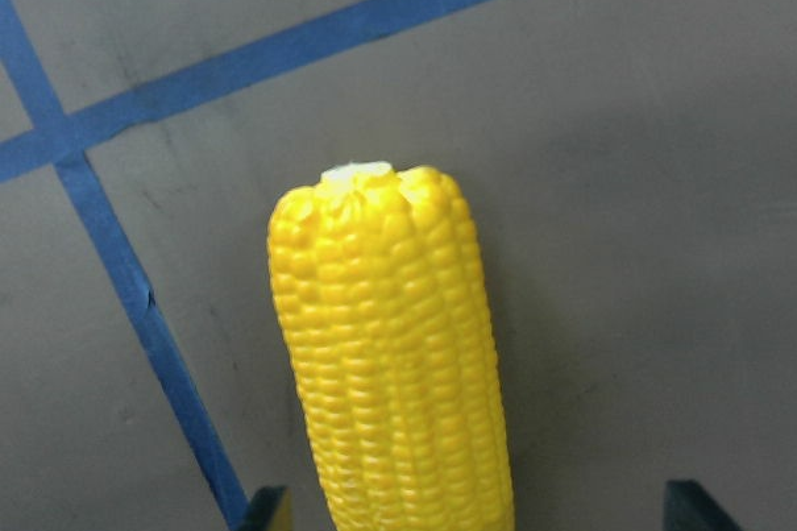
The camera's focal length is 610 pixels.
> In gripper coordinates, how is the corn seen at [378, 293] offset from the fingertips? No need to be exact.
Left by 22 mm / up by 57 mm / back by 23 mm.
